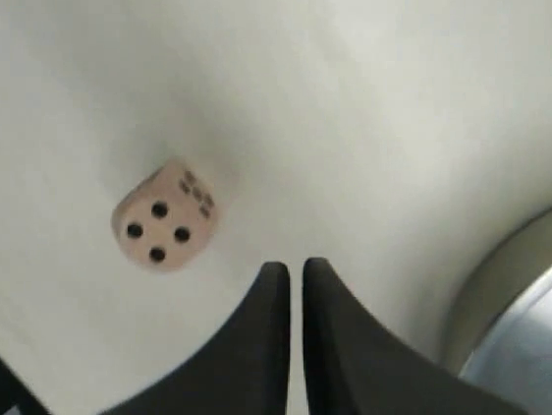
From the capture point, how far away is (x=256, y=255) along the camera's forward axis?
0.681 feet

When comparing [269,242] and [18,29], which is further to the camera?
[269,242]

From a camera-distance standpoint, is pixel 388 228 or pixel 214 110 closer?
pixel 214 110

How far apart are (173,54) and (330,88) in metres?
0.059

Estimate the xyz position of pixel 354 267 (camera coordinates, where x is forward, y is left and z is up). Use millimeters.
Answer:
(211, -34, -26)

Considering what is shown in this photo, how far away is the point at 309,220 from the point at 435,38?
0.277 ft

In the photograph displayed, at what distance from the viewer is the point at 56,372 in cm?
22.8

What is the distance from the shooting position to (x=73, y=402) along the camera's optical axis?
23.5 centimetres

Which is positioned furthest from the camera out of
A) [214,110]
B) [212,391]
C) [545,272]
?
[214,110]

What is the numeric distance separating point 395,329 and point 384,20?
13.4 cm

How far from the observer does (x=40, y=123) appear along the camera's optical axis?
0.605ft

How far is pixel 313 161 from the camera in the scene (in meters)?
0.192

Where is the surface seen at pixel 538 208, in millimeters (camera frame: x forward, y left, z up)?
(201, -108, 0)

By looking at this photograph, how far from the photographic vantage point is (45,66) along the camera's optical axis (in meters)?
0.176

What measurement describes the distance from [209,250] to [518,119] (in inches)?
5.25

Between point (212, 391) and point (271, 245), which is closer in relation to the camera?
point (212, 391)

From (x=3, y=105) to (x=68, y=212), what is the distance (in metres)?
0.047

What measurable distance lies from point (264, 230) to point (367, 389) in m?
0.142

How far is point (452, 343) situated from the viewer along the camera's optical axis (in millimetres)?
201

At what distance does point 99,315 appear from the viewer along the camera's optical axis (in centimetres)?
21.7

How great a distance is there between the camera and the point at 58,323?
0.218 meters

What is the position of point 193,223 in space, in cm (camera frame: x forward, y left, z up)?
(17.2, 2.9, -0.6)

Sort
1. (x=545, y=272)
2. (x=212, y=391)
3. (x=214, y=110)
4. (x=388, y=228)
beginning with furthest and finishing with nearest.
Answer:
(x=388, y=228) → (x=214, y=110) → (x=545, y=272) → (x=212, y=391)
